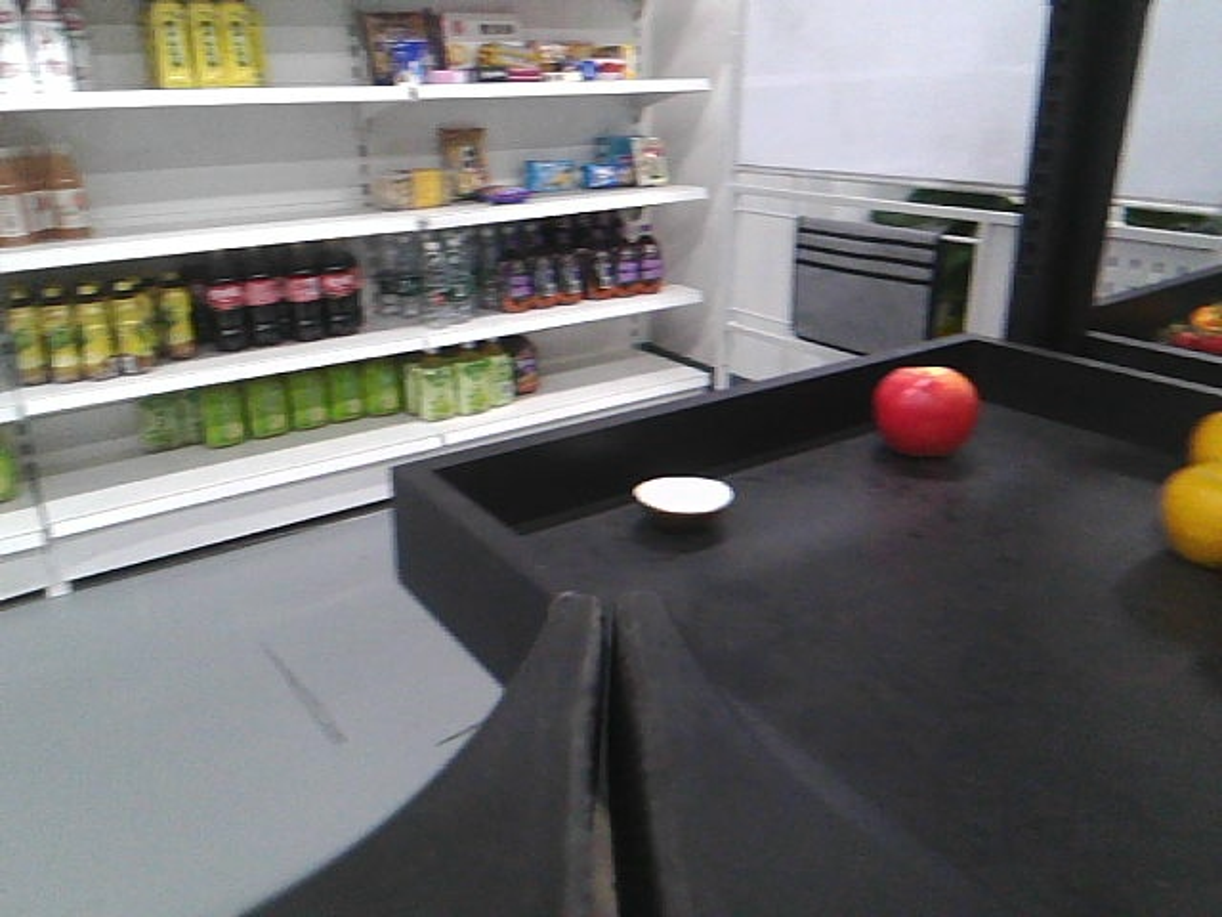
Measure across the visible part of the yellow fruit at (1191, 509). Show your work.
Actual size ≈ 7.2 cm
Opposite edges: (1191, 467), (1191, 560)
Size in the image = 560 - 467 = 93 px
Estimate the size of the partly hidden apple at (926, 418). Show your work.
Actual size ≈ 8.5 cm
Opposite edges: (926, 367), (926, 455)
Size in the image = 455 - 367 = 88 px
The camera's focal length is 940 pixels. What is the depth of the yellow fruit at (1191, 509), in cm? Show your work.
Distance from the camera = focal length · actual size / size in the image = 940 · 7.2 / 93 = 72.8 cm
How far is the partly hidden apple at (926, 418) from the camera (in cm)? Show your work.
Distance from the camera = focal length · actual size / size in the image = 940 · 8.5 / 88 = 90.8 cm
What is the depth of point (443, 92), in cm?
228.9
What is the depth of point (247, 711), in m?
1.70
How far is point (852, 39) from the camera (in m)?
2.07
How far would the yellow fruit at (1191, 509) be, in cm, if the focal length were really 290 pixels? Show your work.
Distance from the camera = focal length · actual size / size in the image = 290 · 7.2 / 93 = 22.5 cm
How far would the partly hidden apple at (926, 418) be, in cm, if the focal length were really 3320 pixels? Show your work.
Distance from the camera = focal length · actual size / size in the image = 3320 · 8.5 / 88 = 320.7 cm
